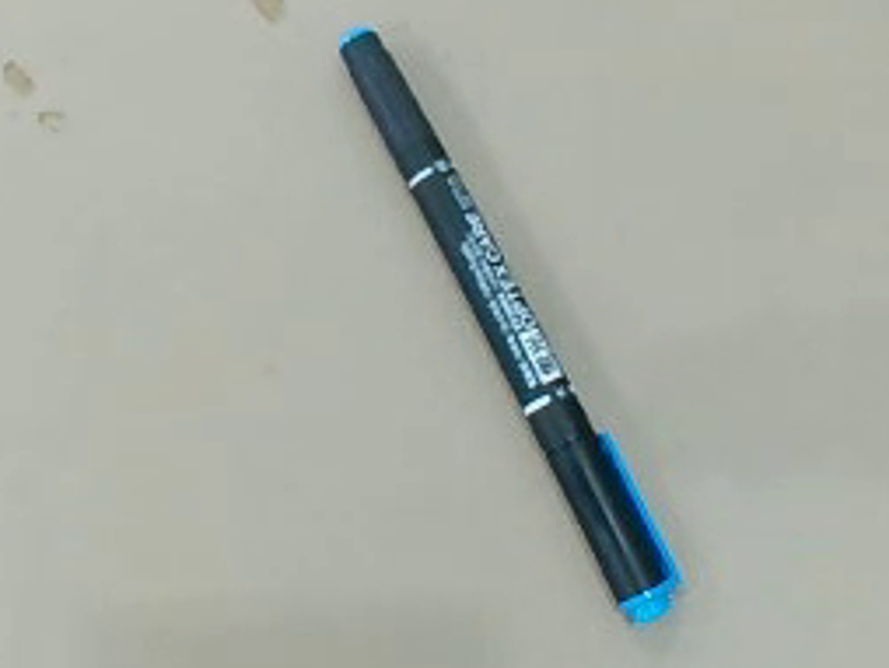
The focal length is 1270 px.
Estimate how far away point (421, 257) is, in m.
0.254
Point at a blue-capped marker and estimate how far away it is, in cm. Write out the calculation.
Pixel: (586, 456)
Edge pixels: (365, 28), (662, 615)
Apparent size = √((662 − 365)² + (615 − 28)²) = 658 px
Real size ≈ 13.1 cm
Distance = focal length × real size ÷ apparent size = 1270 × 13.1 ÷ 658 = 25.3 cm
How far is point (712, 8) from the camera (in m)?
0.251
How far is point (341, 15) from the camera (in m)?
0.262
